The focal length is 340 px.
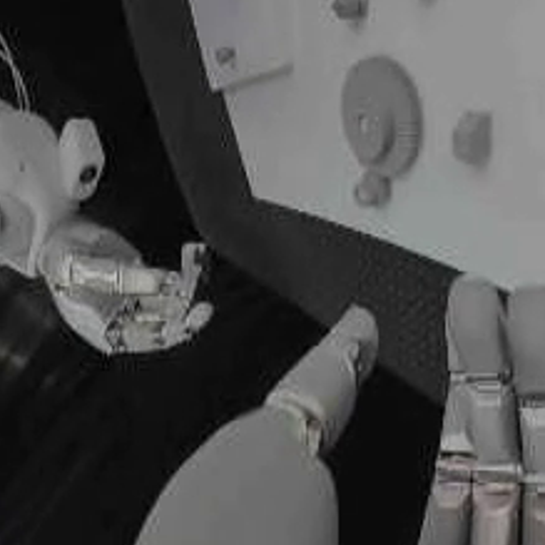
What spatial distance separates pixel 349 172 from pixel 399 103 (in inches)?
3.33

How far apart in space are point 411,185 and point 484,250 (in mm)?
59

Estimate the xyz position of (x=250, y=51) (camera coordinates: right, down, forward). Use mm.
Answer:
(-29, -153, 291)

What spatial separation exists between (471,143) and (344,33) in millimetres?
114

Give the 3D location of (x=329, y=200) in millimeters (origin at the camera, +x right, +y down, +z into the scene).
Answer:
(48, -52, 304)

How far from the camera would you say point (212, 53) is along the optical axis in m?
0.341

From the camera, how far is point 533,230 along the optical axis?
0.145 meters

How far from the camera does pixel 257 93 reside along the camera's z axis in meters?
0.332

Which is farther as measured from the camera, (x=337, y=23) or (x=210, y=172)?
(x=210, y=172)

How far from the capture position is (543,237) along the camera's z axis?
140mm

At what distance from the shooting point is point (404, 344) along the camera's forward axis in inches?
11.73

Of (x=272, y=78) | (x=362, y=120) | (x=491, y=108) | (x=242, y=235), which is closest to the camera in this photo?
(x=491, y=108)

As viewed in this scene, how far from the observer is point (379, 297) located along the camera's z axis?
11.95 inches

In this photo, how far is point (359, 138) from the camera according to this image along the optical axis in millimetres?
212

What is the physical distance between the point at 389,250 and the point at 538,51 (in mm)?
167

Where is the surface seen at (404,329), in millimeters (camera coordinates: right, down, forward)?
(117, 39, 288)

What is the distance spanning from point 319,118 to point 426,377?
0.207 meters

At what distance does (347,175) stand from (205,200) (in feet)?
1.383

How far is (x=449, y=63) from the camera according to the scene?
156mm

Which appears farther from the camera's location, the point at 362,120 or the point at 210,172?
the point at 210,172

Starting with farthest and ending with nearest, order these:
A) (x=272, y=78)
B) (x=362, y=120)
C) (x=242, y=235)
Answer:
1. (x=242, y=235)
2. (x=272, y=78)
3. (x=362, y=120)

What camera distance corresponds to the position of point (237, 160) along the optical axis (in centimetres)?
45.1

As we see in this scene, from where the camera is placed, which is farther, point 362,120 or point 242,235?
point 242,235
